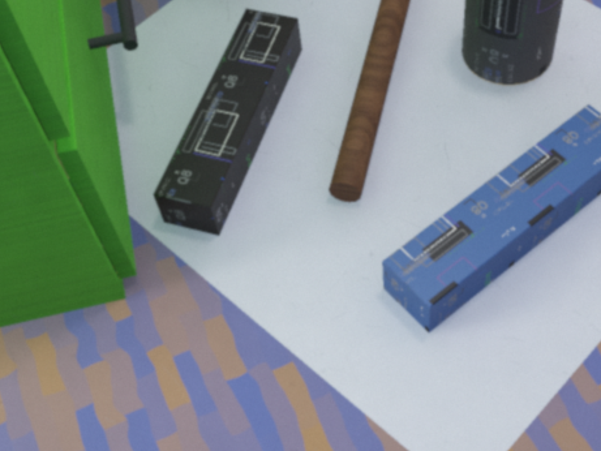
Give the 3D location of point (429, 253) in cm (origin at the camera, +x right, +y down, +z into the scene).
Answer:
(8.7, 1.9, 64.2)

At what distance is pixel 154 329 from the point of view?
2.215ft

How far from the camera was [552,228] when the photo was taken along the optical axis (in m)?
0.678

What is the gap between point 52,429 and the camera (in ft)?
2.105

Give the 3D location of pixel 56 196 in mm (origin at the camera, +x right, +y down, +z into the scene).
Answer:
(-145, -18, 580)

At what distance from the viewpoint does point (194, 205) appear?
68.4 cm

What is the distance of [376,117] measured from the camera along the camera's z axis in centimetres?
73.3

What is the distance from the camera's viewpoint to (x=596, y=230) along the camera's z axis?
684mm

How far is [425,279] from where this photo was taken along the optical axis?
63.1 centimetres

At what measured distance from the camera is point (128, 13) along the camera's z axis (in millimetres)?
721

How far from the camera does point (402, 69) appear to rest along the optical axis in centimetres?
78.3

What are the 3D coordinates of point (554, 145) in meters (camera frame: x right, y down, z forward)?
(0.182, -0.057, 0.681)
